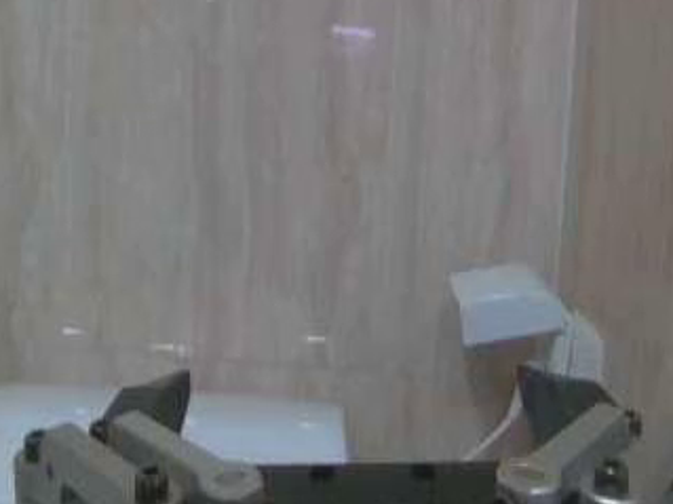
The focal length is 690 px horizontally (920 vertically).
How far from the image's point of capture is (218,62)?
815 millimetres

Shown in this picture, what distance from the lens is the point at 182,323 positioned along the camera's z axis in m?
0.856

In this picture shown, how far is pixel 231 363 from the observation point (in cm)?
86.3

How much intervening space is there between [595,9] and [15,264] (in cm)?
74.4

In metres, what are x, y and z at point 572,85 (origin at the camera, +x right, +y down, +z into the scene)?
(0.296, -0.158, 0.846)

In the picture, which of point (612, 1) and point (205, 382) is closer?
point (612, 1)

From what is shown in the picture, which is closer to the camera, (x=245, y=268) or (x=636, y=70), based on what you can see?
(x=636, y=70)

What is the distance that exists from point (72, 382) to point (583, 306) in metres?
0.625

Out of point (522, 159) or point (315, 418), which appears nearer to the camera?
point (315, 418)

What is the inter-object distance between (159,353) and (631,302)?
0.549 m

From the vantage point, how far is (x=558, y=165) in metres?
0.850

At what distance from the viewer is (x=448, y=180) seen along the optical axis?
843 millimetres

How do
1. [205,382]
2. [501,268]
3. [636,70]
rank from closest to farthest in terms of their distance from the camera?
[636,70]
[501,268]
[205,382]

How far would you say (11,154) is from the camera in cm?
82.4

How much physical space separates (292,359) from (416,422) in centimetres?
16.9

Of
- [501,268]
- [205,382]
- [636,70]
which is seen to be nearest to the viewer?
[636,70]

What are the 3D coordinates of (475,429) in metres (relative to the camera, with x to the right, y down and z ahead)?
(0.177, 0.167, 0.883)

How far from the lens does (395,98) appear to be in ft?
2.718

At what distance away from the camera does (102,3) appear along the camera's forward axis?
802 millimetres

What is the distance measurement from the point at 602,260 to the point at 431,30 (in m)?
0.282

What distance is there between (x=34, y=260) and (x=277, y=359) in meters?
0.314

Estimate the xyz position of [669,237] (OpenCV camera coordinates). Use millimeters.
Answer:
(308, -11, 632)

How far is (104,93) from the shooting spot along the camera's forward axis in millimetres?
817
